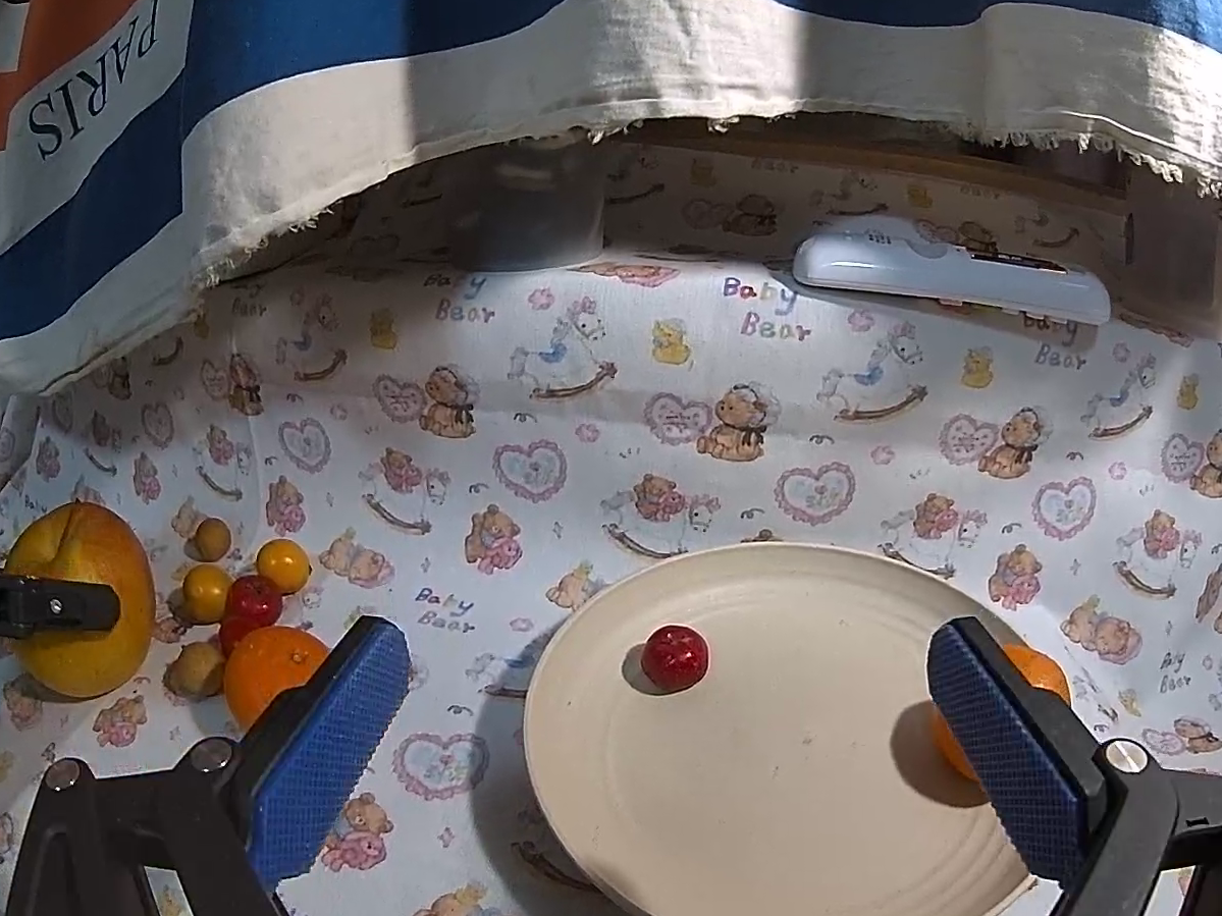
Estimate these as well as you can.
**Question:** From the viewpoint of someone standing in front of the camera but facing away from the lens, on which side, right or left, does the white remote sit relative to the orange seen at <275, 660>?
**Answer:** Right

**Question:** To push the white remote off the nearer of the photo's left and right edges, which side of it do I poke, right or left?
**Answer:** Left

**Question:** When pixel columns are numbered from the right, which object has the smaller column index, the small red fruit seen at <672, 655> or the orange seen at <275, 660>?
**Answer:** The small red fruit

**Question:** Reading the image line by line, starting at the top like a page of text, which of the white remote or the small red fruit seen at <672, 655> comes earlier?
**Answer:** The white remote

